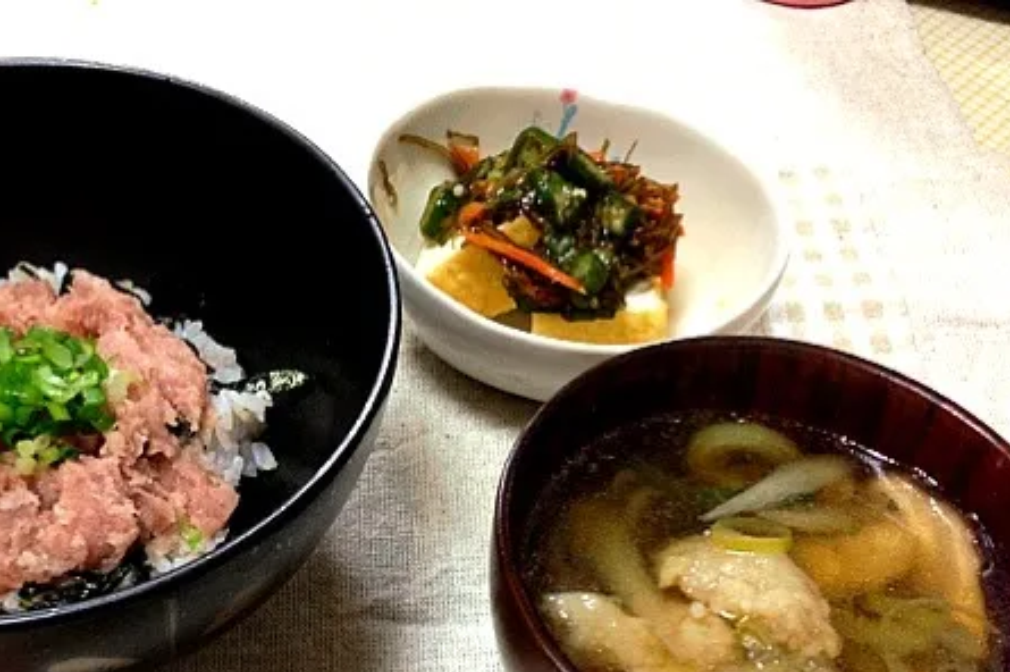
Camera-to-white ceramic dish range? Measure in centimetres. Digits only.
44.7
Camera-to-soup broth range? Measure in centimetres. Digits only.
33.1
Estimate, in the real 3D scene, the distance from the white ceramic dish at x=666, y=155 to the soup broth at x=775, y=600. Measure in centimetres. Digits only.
16.1
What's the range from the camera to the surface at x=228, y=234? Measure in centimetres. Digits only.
40.9
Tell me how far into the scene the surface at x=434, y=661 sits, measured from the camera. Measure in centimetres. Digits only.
36.9
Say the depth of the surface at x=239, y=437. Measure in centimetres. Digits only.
38.8
